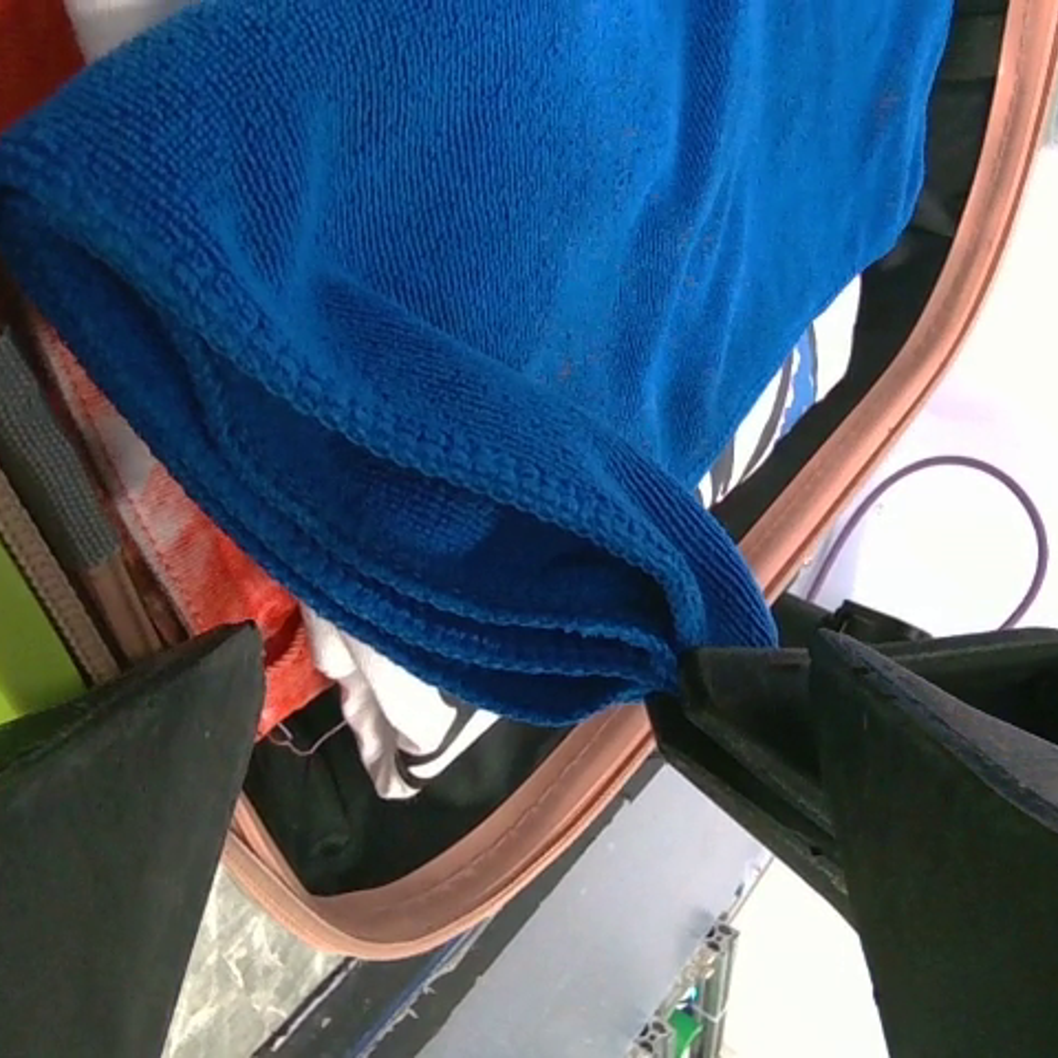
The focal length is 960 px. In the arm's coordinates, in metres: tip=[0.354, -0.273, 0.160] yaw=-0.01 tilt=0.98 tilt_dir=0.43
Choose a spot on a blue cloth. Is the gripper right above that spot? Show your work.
Blue cloth: pixel (430, 247)
Where the gripper would land: (529, 646)
Offset right in the picture: about 0.007 m, ignoring height (the point only appears left of the landing spot because of the viewpoint)
Offset up in the picture: about 0.057 m
Picture right, in the arm's axes = (cos(yaw), sin(yaw)) = (cos(-0.01), sin(-0.01)) = (1.000, -0.010)
Picture up, in the arm's axes = (-sin(yaw), cos(yaw)) = (0.010, 1.000)
Move = offset right * picture right + offset up * picture up = 0.007 * (1.000, -0.010) + 0.057 * (0.010, 1.000) = (0.008, 0.057) m
Target = tip + move = (0.354, -0.273) + (0.008, 0.057) = (0.362, -0.216) m
Distance to move = sqrt(0.008^2 + 0.057^2) = 0.058 m
Lined up (within 0.02 m)? 0.058 >= 0.02, so no
